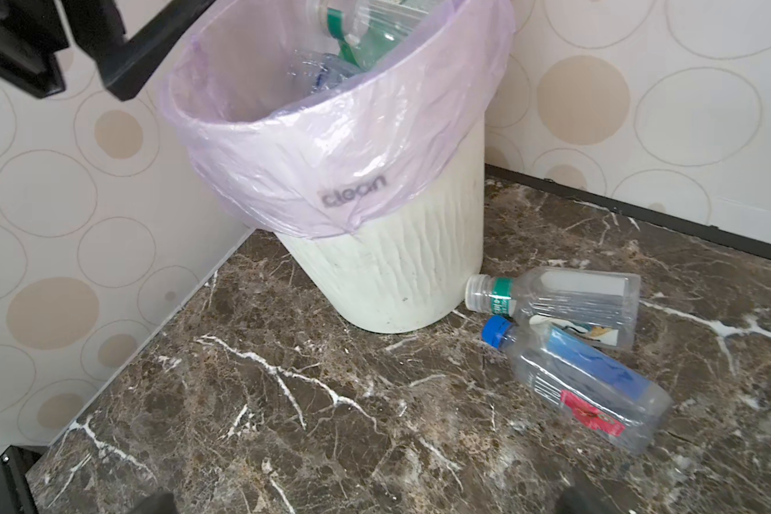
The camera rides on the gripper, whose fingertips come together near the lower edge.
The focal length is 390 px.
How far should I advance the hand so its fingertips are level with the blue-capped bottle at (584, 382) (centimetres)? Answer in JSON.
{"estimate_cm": 20.4}
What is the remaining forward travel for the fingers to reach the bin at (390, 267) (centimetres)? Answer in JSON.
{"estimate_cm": 27.2}
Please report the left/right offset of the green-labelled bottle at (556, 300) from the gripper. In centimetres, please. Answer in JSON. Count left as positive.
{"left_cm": -19.0}
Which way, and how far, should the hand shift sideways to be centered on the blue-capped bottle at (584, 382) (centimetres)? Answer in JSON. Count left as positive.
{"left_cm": -19.1}
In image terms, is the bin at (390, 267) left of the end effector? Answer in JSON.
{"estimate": false}
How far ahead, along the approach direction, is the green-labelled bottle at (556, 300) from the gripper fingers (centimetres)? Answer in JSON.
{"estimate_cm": 27.4}
